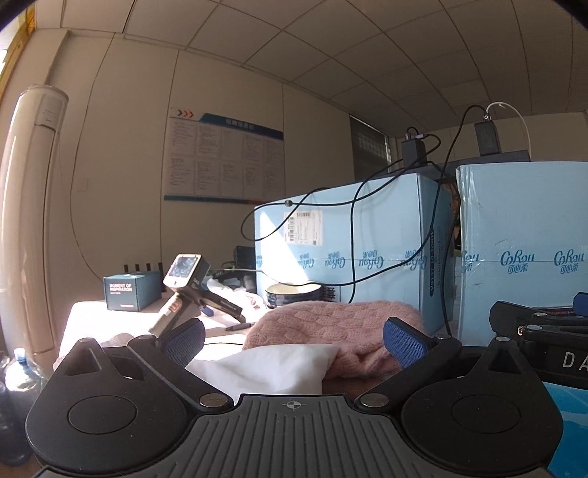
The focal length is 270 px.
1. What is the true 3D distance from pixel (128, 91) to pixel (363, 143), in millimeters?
Roughly 2952 mm in a straight line.
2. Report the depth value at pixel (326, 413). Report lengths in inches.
Looks like 2.2 in.
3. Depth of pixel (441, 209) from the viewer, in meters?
About 0.421 m.
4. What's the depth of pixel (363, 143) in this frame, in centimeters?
The depth is 347.5 cm.
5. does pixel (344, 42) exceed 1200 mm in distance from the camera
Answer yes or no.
Yes.
